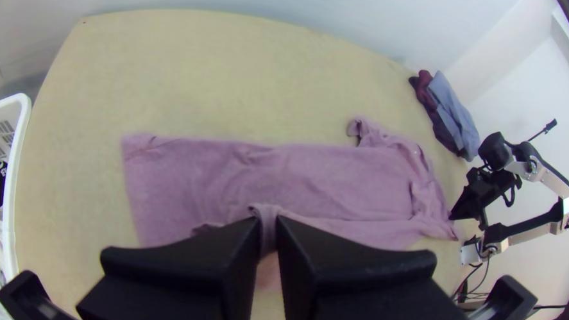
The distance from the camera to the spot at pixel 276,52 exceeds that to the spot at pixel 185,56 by four inches.
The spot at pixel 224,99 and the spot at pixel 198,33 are seven inches apart.
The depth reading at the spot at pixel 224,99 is twelve inches.
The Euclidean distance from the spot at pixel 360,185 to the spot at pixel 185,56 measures fourteen inches.
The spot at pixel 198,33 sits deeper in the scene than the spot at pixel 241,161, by three inches.
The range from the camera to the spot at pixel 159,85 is eleven inches.
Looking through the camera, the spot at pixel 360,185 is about fourteen inches away.
